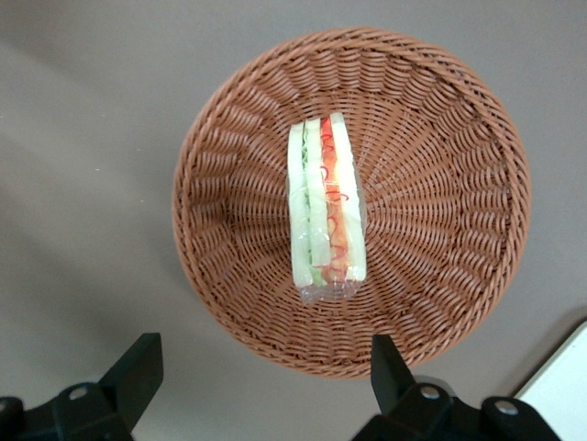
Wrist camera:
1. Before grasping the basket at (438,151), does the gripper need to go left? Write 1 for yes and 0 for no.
0
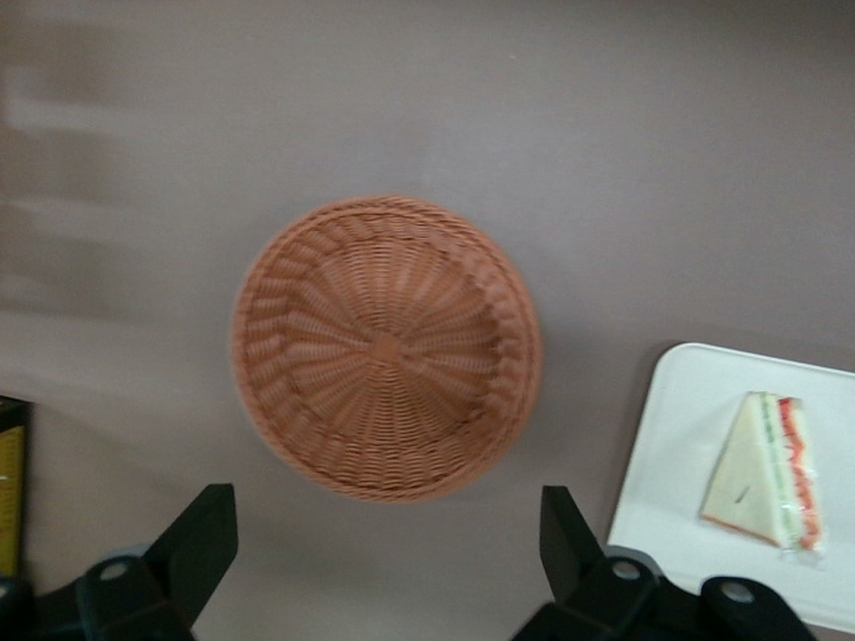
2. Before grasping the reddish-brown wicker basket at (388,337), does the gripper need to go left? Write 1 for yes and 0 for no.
1
